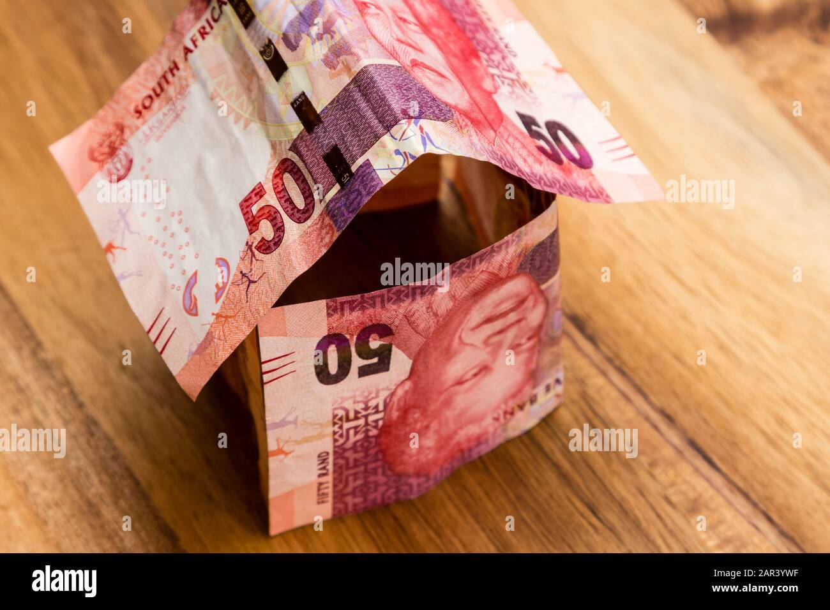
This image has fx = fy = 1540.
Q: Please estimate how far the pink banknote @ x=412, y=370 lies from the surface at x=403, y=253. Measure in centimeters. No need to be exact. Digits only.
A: 8
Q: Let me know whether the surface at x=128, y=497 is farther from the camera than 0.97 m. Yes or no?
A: No
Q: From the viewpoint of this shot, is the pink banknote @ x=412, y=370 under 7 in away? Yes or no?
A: No
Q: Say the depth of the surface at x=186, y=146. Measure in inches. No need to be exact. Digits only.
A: 16
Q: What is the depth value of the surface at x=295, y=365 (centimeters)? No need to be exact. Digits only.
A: 39
